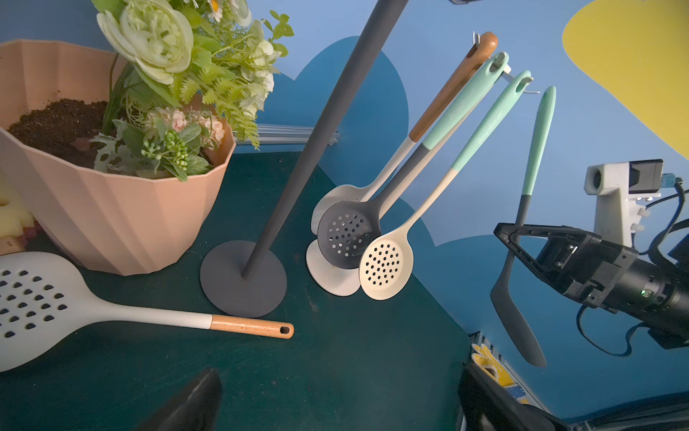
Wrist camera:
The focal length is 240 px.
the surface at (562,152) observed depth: 47cm
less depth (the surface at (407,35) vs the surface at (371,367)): the surface at (371,367)
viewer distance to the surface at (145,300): 30cm
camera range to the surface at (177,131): 24cm
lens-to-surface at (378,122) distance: 66cm
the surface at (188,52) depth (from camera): 20cm
